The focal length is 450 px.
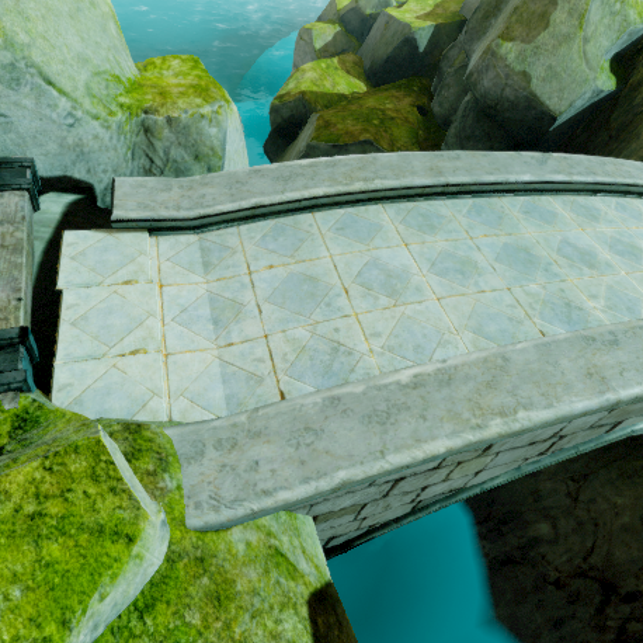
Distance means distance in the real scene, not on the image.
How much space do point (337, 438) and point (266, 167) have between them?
11.4 feet

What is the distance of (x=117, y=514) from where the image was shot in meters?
2.59

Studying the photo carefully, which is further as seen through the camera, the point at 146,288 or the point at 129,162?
the point at 129,162

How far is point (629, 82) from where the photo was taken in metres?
9.49

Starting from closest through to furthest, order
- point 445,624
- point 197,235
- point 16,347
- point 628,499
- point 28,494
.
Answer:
point 28,494 < point 16,347 < point 197,235 < point 628,499 < point 445,624

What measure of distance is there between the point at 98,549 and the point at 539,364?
3433 mm

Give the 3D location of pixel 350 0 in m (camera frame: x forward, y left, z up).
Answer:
(22.89, -1.56, 17.49)

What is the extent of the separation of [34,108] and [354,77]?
16.6 metres

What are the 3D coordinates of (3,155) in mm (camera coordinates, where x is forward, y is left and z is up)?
(5004, 3562, 1887)

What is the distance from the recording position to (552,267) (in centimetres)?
528

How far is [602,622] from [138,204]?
11596 mm

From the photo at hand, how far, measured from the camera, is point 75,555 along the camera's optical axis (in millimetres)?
2405

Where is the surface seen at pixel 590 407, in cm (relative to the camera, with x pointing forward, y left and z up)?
(368, -220, -69)

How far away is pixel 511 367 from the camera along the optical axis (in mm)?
3818

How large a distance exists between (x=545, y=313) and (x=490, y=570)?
8555 millimetres

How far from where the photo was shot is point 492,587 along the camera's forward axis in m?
10.7

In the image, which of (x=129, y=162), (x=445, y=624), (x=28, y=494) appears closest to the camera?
(x=28, y=494)

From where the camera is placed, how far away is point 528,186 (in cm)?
602

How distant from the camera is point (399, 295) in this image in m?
4.66

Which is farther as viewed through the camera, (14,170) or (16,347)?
(14,170)

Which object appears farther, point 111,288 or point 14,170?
point 14,170

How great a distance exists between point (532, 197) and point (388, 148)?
806cm

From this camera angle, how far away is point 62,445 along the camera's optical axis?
2.68 meters
